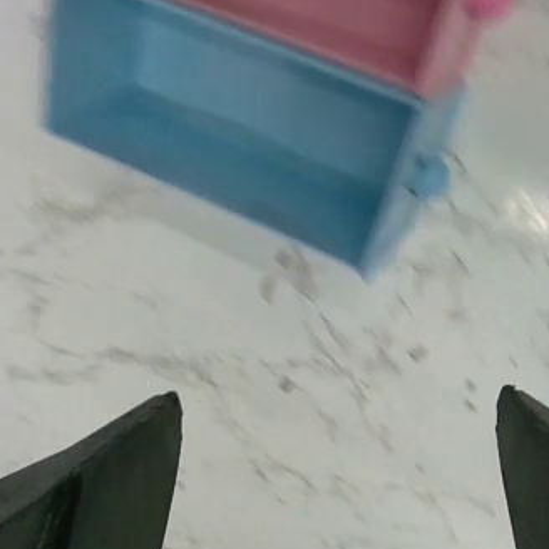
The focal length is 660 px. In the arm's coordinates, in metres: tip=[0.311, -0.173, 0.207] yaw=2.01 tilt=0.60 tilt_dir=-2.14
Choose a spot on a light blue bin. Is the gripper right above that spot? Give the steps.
Light blue bin: pixel (295, 143)
Spot straight below the gripper: (478, 216)
Error right in the picture ~ -0.094 m
Error up in the picture ~ 0.032 m
Picture right, in the arm's axes = (cos(yaw), sin(yaw)) = (cos(2.01), sin(2.01)) = (-0.425, 0.905)
Picture up, in the arm's axes = (-sin(yaw), cos(yaw)) = (-0.905, -0.425)
Move = error right * picture right + error up * picture up = -0.094 * (-0.425, 0.905) + 0.032 * (-0.905, -0.425) = (0.011, -0.099) m
Target = tip + move = (0.311, -0.173) + (0.011, -0.099) = (0.322, -0.272) m
Length of the move = sqrt(0.011**2 + (-0.099)**2) = 0.100 m
Lined up (within 0.02 m)? 0.100 >= 0.02, so no
